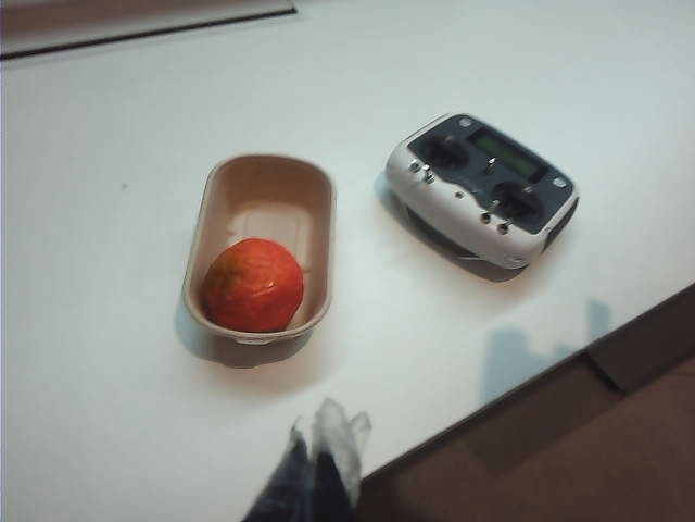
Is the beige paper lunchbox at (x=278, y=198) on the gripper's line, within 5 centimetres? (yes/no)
no
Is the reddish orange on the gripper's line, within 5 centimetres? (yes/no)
no
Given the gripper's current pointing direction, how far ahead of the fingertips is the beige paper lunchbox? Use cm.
roughly 38.8 centimetres
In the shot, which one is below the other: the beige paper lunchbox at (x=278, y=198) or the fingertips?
the fingertips
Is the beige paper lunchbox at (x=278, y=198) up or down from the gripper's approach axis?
down
